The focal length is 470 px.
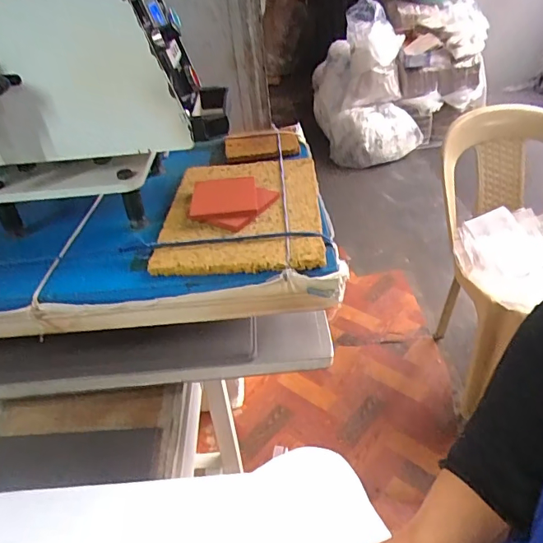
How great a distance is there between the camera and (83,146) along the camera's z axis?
51.3 centimetres

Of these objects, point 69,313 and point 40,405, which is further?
point 40,405

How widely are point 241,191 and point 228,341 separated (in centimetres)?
19.2

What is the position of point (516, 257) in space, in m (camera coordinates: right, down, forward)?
(0.750, -0.044, 1.435)

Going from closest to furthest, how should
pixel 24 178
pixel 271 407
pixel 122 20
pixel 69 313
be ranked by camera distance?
1. pixel 122 20
2. pixel 69 313
3. pixel 24 178
4. pixel 271 407

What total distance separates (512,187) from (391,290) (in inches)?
30.17

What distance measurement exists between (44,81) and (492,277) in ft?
4.246

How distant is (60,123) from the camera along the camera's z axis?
50.2 centimetres

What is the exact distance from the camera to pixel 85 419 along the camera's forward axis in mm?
616

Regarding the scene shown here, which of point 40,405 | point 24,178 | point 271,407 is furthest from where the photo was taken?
point 271,407

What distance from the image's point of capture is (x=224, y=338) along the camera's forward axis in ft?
1.873

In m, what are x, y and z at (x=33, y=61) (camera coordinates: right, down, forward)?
(-0.232, -0.205, 0.457)

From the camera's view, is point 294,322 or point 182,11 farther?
point 182,11

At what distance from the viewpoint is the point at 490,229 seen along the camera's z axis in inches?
57.54

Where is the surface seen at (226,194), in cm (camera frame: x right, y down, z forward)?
(-5.7, -9.8, 59.7)

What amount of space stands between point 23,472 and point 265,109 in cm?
137.6

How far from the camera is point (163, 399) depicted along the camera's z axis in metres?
0.634

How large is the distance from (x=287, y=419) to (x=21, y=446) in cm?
111.7

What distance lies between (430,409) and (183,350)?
132.6 cm

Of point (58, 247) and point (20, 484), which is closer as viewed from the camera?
point (58, 247)

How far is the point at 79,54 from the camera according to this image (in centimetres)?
45.8

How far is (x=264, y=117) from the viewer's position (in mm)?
1665

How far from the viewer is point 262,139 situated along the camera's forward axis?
73.7 centimetres
